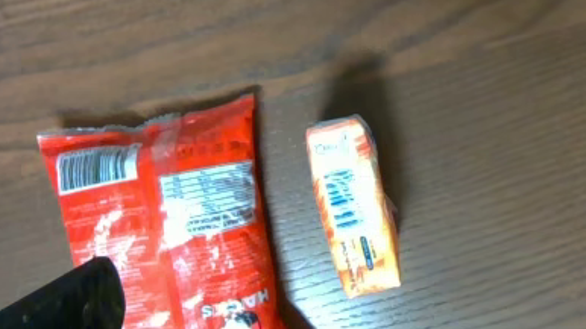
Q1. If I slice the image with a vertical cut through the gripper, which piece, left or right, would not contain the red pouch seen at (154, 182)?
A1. Right.

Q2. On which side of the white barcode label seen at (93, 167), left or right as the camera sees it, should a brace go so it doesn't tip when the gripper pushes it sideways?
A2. Left.

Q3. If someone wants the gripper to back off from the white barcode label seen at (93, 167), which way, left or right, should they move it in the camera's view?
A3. Right.

